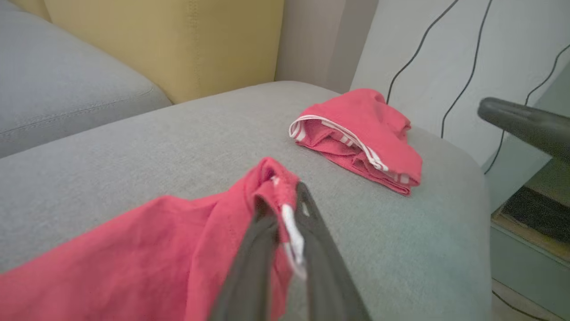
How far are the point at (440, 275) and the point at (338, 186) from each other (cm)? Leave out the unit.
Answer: 13.2
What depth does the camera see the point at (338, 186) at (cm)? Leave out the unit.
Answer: 26.3
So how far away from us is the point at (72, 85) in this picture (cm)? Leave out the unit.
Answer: 40.6
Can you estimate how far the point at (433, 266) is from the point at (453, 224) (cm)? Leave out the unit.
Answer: 8.1
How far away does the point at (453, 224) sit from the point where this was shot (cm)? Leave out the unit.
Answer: 25.9
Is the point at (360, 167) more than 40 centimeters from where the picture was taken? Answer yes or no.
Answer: no
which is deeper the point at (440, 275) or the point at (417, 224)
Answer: point at (417, 224)
